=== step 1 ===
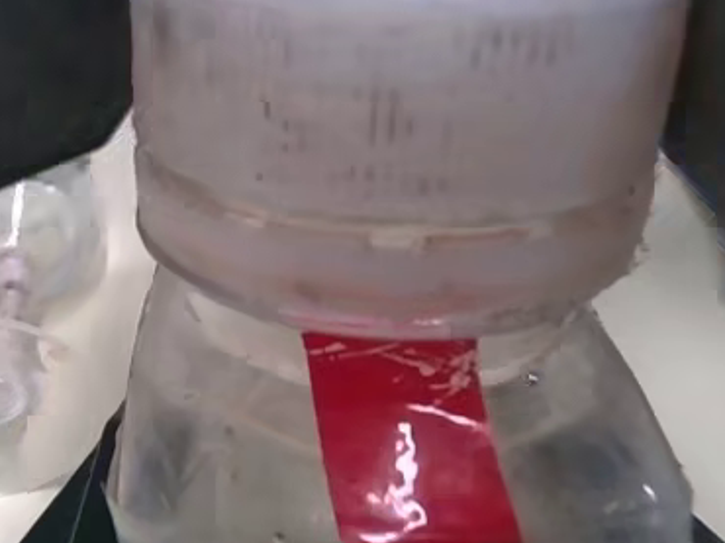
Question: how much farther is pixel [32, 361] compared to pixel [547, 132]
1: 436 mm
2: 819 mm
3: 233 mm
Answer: 3

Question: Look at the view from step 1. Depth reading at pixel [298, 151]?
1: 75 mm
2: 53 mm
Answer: 2

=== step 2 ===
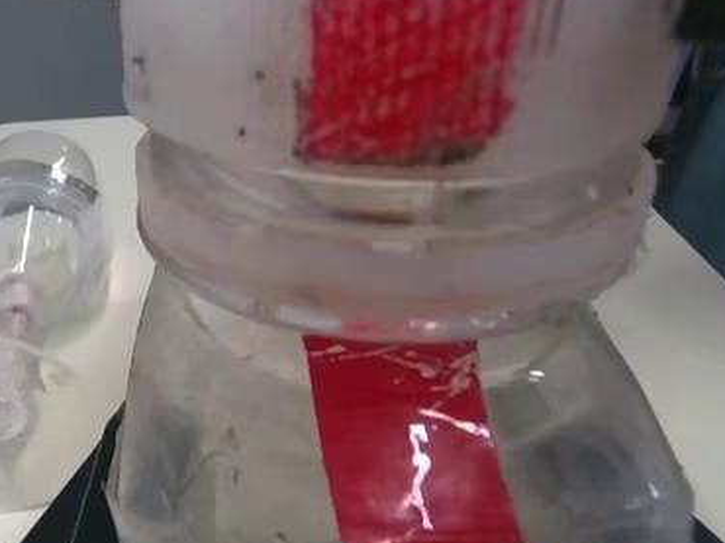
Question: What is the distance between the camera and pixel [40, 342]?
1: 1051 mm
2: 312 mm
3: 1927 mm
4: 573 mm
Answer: 2

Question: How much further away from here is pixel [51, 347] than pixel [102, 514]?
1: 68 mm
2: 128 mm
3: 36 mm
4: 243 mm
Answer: 4

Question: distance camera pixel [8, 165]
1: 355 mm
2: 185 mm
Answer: 1

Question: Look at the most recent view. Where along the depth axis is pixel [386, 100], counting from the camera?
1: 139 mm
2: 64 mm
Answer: 2

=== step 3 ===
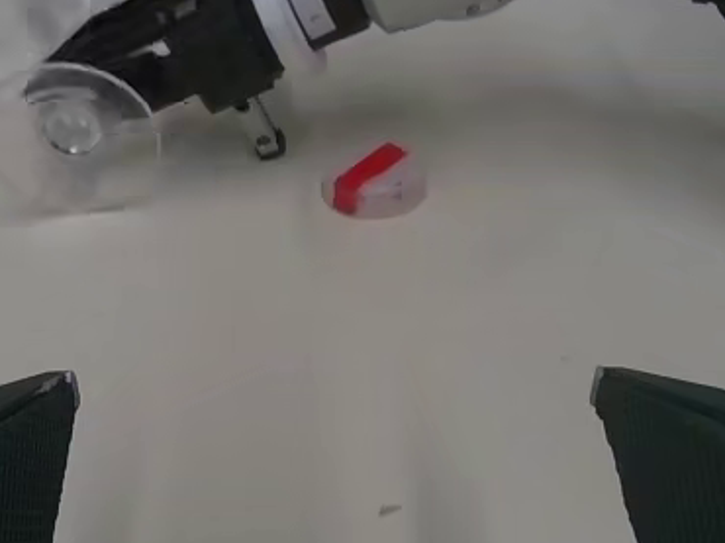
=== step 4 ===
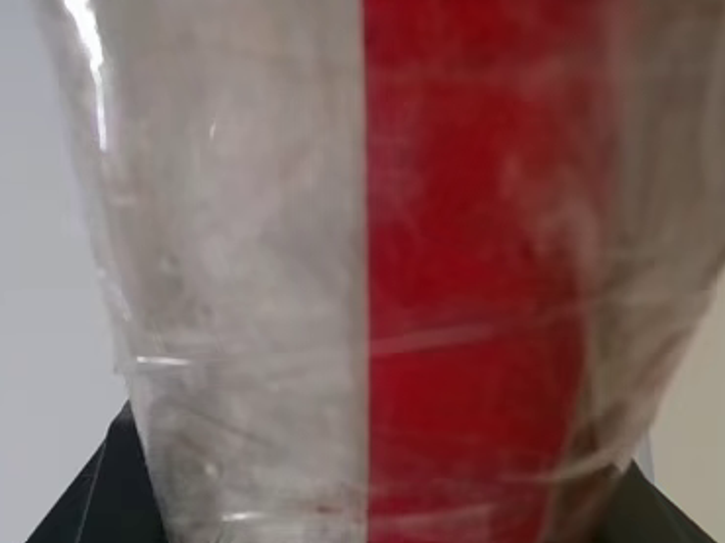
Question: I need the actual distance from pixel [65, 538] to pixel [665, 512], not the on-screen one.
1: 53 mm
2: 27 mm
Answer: 1

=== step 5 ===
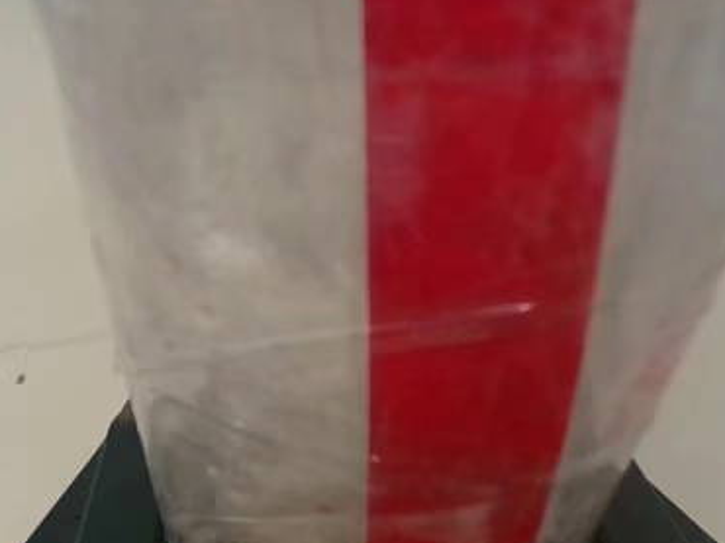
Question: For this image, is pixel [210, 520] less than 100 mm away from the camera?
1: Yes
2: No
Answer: 1

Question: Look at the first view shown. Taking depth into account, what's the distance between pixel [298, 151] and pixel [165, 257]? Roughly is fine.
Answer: 15 mm.

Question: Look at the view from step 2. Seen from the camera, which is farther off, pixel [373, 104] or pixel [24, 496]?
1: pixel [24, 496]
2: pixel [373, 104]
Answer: 1

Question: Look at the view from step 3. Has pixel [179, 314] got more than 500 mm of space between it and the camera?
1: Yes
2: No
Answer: 2

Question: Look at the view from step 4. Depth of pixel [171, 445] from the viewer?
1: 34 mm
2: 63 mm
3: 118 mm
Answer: 2

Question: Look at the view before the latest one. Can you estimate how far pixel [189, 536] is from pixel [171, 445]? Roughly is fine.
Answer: 8 mm.

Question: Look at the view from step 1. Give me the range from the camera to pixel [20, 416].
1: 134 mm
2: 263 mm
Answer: 2

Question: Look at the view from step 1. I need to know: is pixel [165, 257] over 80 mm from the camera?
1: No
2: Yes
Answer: 1

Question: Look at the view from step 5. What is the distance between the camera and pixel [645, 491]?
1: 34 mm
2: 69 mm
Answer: 2

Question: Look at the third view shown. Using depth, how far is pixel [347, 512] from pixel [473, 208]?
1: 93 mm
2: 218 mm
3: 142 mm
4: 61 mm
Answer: 3

